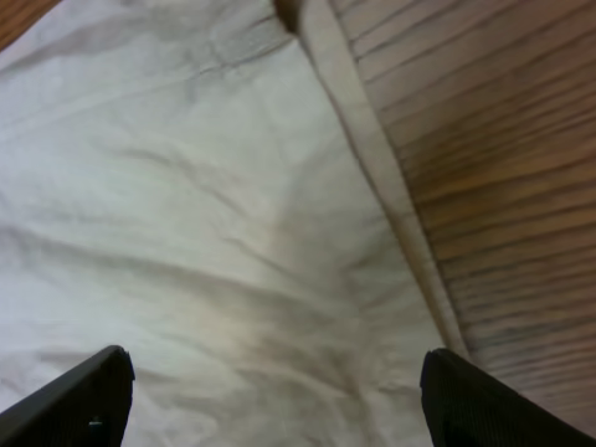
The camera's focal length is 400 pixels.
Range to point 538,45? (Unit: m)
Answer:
~0.152m
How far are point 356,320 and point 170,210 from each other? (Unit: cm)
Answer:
~10.8cm
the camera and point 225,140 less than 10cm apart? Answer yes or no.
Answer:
no
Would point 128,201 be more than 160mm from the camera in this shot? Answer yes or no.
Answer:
yes
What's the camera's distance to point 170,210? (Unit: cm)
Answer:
~20.3cm
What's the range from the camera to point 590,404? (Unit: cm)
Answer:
~18.4cm
